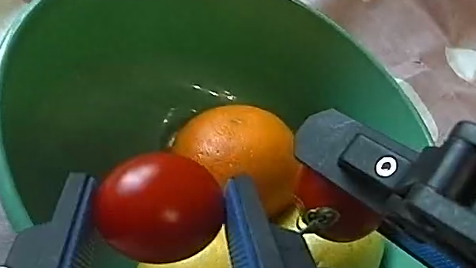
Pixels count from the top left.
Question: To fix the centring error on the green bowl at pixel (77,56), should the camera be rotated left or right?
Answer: left

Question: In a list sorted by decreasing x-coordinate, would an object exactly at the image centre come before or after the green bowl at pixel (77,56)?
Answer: before

